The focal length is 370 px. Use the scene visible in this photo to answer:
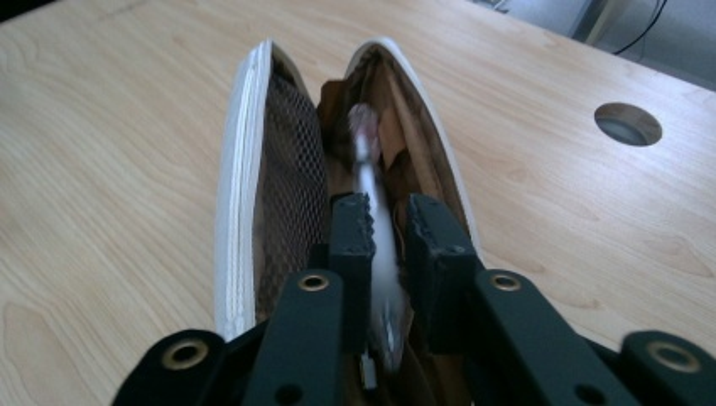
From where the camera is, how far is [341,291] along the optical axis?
6.8 centimetres

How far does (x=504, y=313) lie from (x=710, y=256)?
25.3 cm

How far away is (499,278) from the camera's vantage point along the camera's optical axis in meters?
0.073

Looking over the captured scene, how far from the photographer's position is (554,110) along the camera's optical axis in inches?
11.78

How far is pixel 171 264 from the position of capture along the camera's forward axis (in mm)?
228

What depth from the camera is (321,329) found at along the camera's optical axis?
5.9cm

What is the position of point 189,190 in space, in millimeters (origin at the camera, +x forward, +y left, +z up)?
(260, 119, 9)

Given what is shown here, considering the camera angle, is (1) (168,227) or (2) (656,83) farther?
(2) (656,83)

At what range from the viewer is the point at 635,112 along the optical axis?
0.302 meters

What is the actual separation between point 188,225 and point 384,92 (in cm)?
15.6

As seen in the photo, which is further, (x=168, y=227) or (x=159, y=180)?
(x=159, y=180)

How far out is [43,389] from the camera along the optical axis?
0.190m

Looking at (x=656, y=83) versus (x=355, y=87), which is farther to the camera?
(x=656, y=83)

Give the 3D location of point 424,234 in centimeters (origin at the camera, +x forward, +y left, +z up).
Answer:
(8.4, -1.5, -0.7)

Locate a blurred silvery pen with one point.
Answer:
(372, 210)

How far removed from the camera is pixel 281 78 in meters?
0.194

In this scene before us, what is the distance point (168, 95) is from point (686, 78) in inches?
67.60

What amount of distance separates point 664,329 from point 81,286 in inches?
13.33
